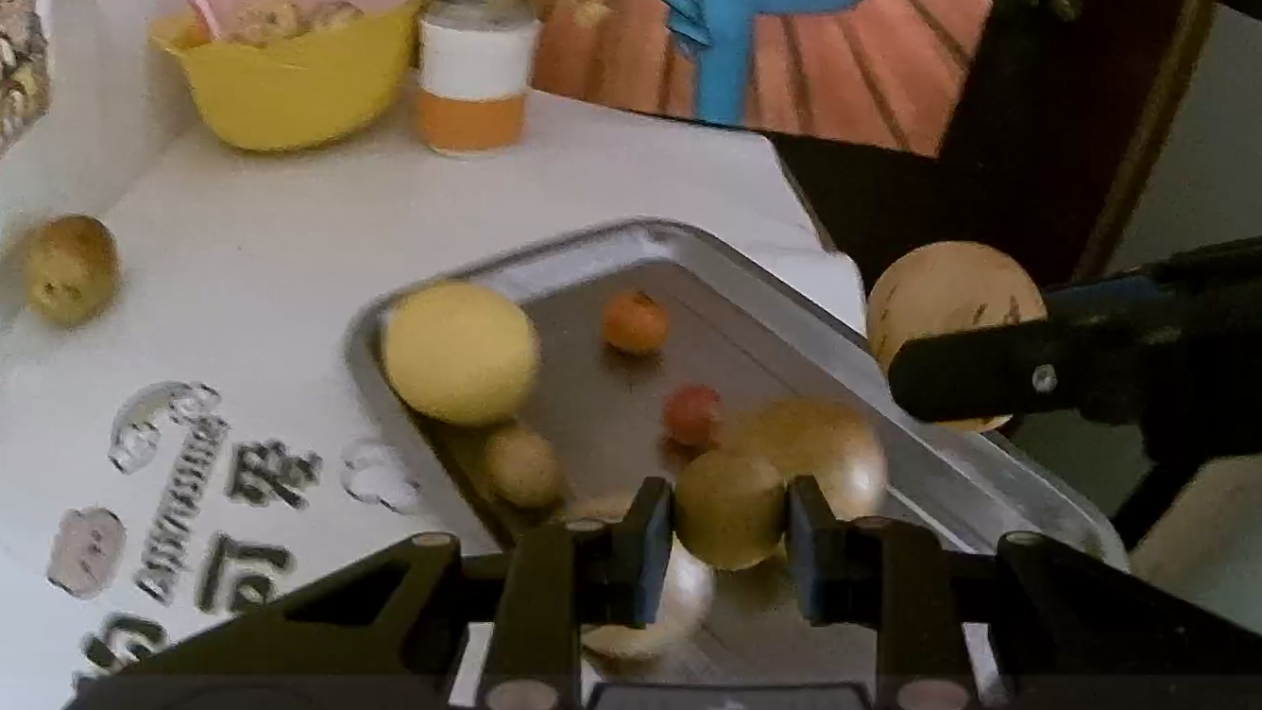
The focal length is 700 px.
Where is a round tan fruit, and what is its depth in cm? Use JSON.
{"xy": [954, 299], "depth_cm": 14.9}
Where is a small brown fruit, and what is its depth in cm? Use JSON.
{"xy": [727, 507], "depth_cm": 14.0}
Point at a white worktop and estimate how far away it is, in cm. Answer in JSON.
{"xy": [279, 237], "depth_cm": 33.2}
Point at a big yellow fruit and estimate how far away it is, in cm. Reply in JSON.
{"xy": [460, 353], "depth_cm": 23.5}
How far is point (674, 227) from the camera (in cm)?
38.3
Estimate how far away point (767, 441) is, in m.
0.223
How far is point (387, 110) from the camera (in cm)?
48.7
